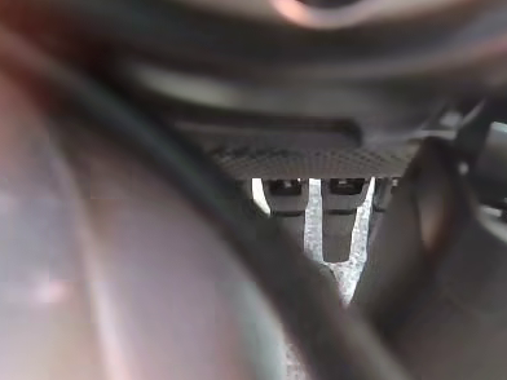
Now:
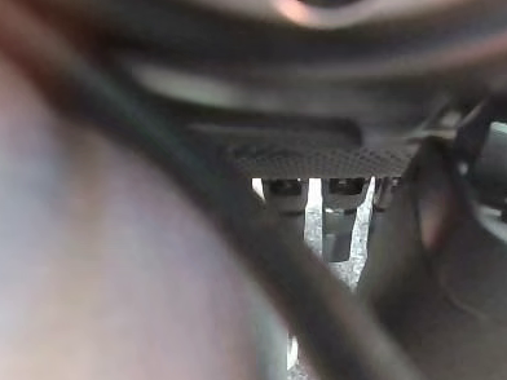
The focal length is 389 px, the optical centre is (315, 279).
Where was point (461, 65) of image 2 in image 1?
on the gripper
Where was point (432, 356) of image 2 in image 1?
on the gripper
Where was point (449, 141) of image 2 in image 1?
on the gripper
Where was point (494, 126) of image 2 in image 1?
on the gripper
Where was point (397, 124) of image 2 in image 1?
on the gripper
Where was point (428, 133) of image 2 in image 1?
on the gripper
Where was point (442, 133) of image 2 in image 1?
on the gripper
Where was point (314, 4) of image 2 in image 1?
on the gripper
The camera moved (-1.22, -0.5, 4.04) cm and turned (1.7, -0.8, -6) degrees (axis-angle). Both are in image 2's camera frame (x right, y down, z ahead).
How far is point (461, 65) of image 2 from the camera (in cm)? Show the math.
Match in image 1: it moves with the camera, so can't triangulate
Depth ≈ 5.1 cm
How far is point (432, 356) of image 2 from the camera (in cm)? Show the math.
Match in image 1: it moves with the camera, so can't triangulate
Depth ≈ 6.2 cm
